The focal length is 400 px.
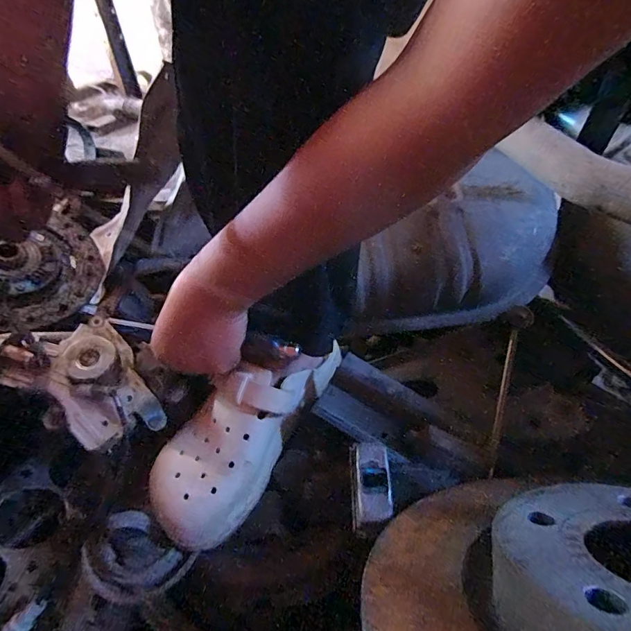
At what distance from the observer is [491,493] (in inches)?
13.46

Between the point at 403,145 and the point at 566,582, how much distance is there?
222mm

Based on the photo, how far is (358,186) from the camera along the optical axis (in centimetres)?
21.2

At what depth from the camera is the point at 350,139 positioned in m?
0.209

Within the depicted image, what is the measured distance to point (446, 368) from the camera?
1.537ft

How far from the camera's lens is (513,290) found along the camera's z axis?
49.3cm

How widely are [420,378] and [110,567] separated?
0.350 meters

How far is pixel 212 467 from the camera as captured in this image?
35.1 centimetres

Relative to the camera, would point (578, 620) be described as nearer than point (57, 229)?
Yes

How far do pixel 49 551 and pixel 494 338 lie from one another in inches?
20.58

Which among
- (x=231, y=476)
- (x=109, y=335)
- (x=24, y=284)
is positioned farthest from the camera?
(x=24, y=284)

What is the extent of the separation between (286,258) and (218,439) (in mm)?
193

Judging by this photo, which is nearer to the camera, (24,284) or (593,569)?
(593,569)

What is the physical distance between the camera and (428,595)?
0.733 ft

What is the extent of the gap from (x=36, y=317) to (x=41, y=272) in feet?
0.202

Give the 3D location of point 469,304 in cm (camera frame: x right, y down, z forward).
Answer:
(18.6, -1.4, 48.6)

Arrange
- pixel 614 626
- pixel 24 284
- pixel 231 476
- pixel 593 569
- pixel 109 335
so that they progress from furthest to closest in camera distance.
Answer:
pixel 24 284 → pixel 109 335 → pixel 231 476 → pixel 593 569 → pixel 614 626

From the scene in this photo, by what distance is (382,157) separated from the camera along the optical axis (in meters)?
0.200

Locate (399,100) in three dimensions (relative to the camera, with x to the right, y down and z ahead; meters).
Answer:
(0.039, -0.100, 0.187)

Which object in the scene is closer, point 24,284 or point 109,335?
point 109,335

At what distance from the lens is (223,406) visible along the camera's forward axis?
1.240 feet

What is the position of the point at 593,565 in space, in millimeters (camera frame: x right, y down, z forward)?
(137, 123, 199)

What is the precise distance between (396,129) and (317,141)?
0.176ft
